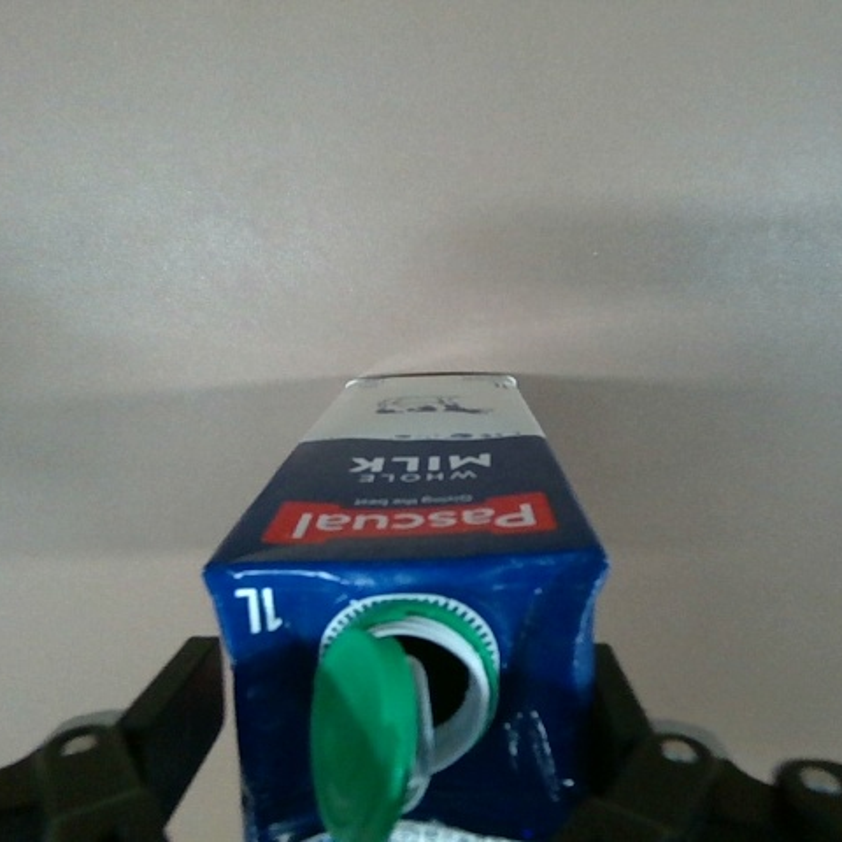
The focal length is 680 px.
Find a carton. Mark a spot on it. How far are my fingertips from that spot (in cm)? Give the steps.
Where the fingertips would meet: at (399, 685), depth ≈ 16.4 cm
Carton: at (404, 586), depth ≈ 11.7 cm
Ahead = object depth − fingertip depth = 11.7 − 16.4 = -4.7 cm
Right of the fingertips ≈ 0.4 cm
Down from the fingertips ≈ -3.5 cm
Total distance = √(ahead² + right² + down²) = √((-4.7)² + 0.4² + (-3.5)²) = 5.9 cm
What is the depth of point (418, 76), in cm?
26.8
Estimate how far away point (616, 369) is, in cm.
29.8
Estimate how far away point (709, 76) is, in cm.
26.9
